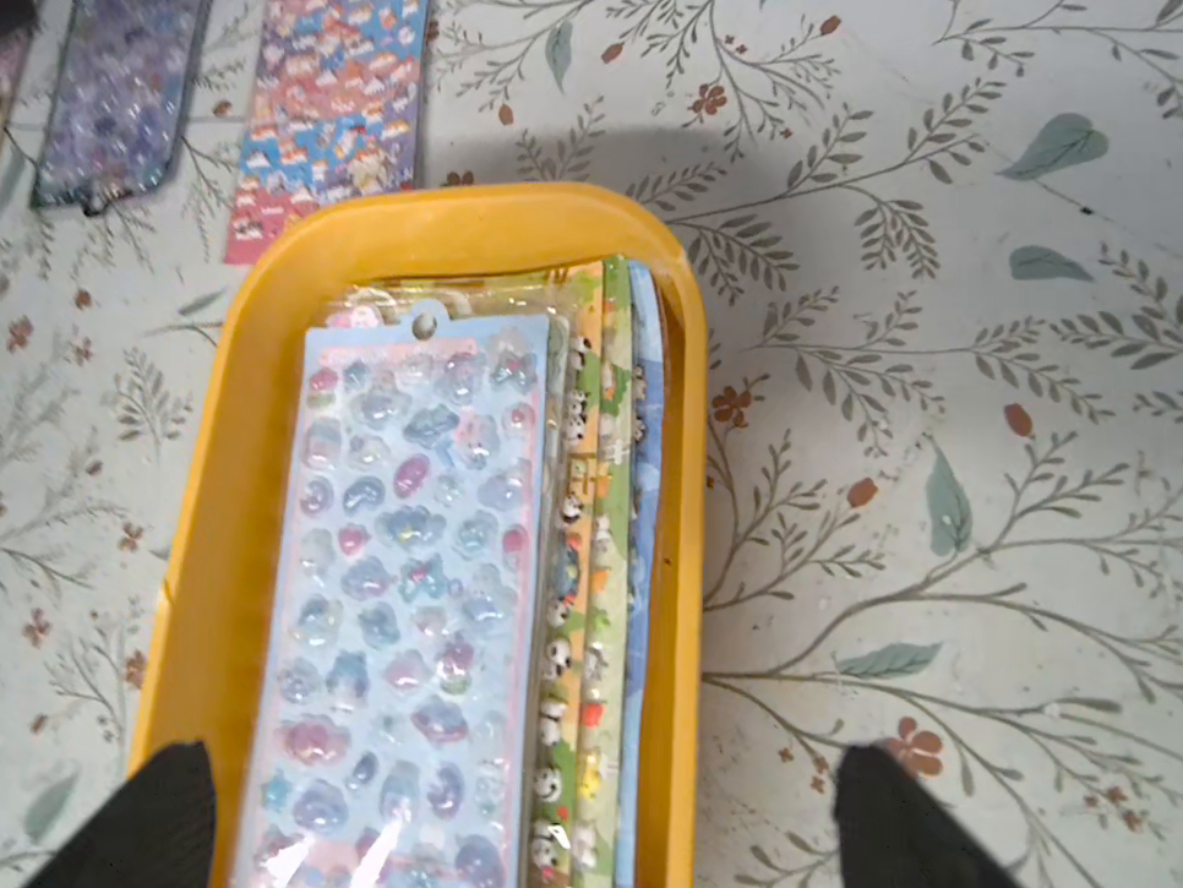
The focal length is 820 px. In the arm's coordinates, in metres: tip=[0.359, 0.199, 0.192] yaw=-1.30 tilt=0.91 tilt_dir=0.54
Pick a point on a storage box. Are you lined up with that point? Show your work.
Storage box: at (512, 228)
Going straight down, the gripper lands at: (689, 746)
Gap right in the picture ≈ -0.048 m
Gap up in the picture ≈ 0.139 m
Picture right, in the arm's axes = (cos(yaw), sin(yaw)) = (cos(-1.30), sin(-1.30)) = (0.267, -0.964)
Picture up, in the arm's axes = (-sin(yaw), cos(yaw)) = (0.964, 0.267)
Move = gap right · picture right + gap up · picture up = -0.048 · (0.267, -0.964) + 0.139 · (0.964, 0.267) = (0.121, 0.083) m
Target = tip + move = (0.359, 0.199) + (0.121, 0.083) = (0.480, 0.282) m
Distance to move = √(0.121² + 0.083²) = 0.147 m
Lined up (within 0.02 m)? 0.147 ≥ 0.02, so no
